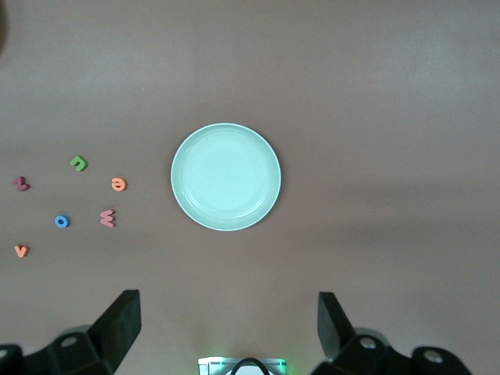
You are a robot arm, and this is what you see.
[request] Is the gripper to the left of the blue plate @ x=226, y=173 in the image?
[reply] no
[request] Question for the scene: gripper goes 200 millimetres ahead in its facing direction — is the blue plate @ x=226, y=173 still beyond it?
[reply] yes
